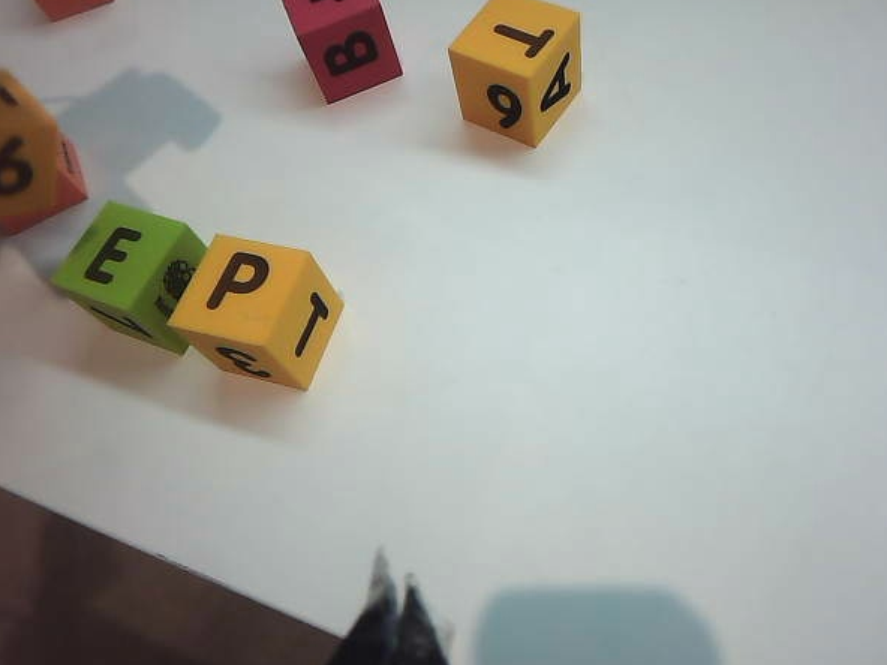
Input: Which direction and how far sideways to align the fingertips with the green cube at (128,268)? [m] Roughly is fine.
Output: 0.15 m to the left.
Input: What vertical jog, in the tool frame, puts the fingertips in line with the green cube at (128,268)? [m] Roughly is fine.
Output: 0.06 m down.
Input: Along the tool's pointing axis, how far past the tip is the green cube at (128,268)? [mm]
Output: 225 mm.
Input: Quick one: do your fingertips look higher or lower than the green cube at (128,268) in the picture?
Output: Lower.
